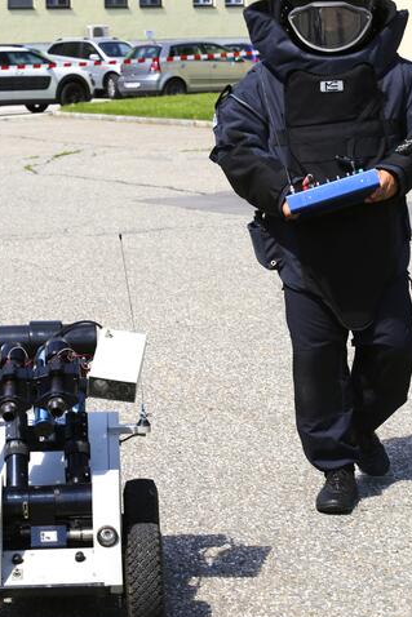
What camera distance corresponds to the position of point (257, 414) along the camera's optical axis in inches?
273

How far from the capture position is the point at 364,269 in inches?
206

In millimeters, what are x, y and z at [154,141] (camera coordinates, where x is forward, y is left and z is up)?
(23741, 742, 2403)

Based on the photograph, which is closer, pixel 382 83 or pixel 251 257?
pixel 382 83

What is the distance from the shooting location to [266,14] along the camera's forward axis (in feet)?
17.2

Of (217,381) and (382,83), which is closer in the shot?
(382,83)

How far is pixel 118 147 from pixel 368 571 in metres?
18.3

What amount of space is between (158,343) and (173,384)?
99cm

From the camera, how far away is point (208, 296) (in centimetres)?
993

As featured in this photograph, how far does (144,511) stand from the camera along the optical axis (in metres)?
4.41

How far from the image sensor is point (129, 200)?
15695 millimetres

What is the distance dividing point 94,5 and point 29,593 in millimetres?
52842

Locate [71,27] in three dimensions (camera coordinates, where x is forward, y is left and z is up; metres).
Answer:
(55.27, 4.50, 9.41)

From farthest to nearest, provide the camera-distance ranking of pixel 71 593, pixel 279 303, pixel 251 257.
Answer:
pixel 251 257 > pixel 279 303 > pixel 71 593

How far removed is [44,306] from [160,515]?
4354 millimetres

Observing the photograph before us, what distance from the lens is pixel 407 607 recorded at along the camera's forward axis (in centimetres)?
455

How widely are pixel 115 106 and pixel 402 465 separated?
83.2ft

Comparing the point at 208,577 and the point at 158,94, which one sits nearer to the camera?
the point at 208,577

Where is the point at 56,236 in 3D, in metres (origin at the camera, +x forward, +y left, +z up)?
(12.89, 1.17, 0.56)

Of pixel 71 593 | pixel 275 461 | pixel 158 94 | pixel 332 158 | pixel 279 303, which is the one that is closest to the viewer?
pixel 71 593

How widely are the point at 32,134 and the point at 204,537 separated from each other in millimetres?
21738

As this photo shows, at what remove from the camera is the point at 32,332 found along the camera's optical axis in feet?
15.2

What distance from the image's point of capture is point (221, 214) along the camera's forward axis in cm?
1419
